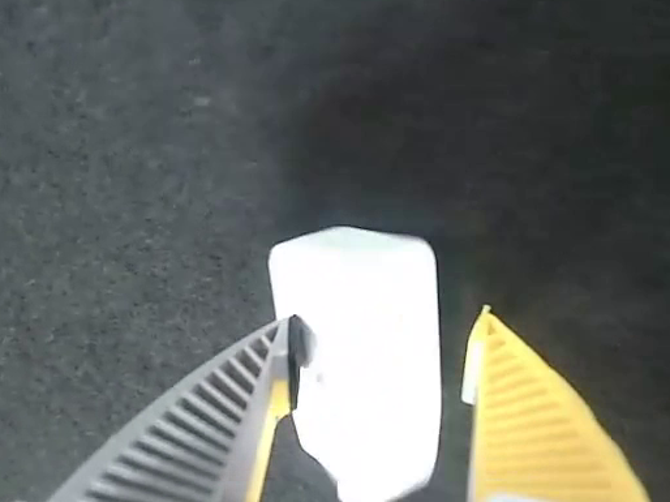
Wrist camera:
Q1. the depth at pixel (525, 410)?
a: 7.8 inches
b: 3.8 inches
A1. b

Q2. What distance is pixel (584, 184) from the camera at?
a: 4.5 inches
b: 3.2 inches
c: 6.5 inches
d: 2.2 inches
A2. a

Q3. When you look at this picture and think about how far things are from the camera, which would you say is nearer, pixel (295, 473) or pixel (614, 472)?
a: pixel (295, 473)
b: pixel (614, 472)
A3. b

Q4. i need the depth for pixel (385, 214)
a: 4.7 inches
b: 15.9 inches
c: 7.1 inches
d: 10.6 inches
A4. a

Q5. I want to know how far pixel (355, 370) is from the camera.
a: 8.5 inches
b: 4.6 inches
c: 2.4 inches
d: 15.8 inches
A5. b

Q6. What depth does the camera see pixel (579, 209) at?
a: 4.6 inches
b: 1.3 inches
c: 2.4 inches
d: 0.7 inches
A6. a

